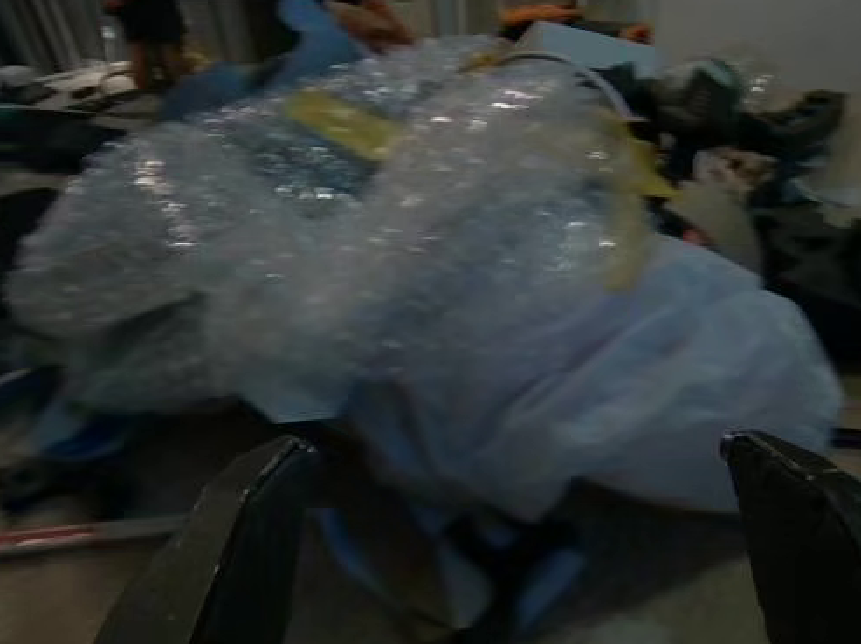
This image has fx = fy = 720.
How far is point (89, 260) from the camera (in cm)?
20.6
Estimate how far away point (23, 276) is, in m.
0.220
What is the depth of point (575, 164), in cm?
20.2
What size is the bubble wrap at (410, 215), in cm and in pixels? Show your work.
Physical size ≈ 18.8 cm
Edges: (47, 334), (623, 147)
Size in the image = √((623 − 47)² + (334 − 147)²) = 606 px
